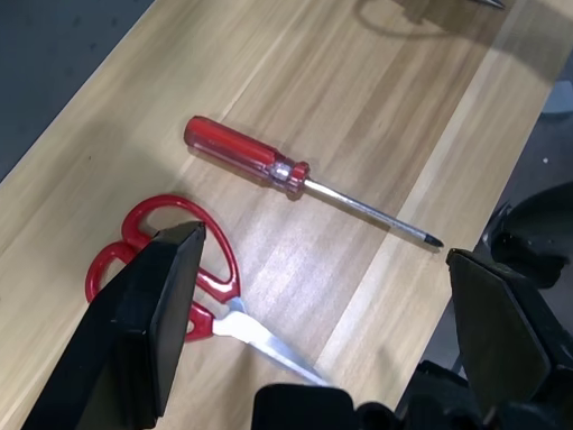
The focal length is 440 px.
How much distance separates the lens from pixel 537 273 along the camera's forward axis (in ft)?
2.52

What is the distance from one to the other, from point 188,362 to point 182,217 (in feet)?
0.30

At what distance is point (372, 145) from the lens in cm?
29.2

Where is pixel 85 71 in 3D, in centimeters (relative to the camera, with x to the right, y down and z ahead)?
(-13.4, -9.6, 30.3)

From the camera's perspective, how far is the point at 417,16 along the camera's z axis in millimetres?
319

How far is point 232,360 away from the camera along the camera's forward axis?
256 millimetres

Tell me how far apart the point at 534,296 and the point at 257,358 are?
0.626 feet

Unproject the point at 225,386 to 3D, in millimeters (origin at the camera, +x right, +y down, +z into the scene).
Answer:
(-35, 98, 252)

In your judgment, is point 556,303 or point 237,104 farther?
point 556,303

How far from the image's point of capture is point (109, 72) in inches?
12.71

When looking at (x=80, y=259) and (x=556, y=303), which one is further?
(x=556, y=303)

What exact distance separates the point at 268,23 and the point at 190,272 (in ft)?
0.88

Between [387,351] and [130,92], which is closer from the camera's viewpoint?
[387,351]

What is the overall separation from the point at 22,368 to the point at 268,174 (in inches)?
7.46

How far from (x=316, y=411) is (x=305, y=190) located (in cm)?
22.9

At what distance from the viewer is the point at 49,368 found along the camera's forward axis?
0.873 feet

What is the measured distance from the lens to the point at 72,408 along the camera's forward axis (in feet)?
0.21

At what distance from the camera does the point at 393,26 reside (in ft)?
1.04

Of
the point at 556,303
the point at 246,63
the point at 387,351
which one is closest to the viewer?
the point at 387,351

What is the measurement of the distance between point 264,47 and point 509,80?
0.17m

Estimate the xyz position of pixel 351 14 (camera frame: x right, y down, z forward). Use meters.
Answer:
(0.047, -0.146, 0.325)

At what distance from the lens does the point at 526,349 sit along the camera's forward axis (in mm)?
82

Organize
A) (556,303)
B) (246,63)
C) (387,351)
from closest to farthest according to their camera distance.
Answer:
(387,351), (246,63), (556,303)
